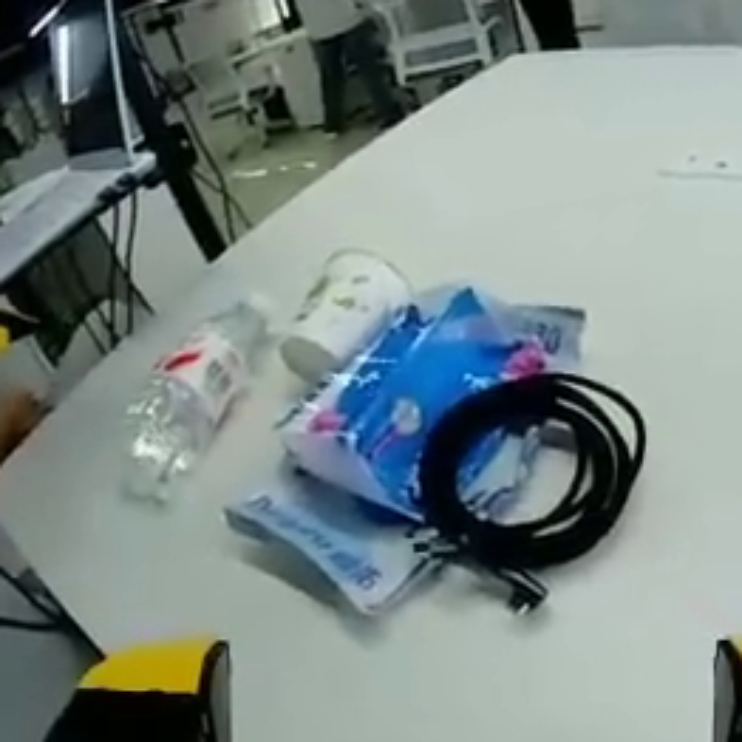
3D distance between the paper cup at [361, 290] and the bottle at [191, 389] (m) = 0.132
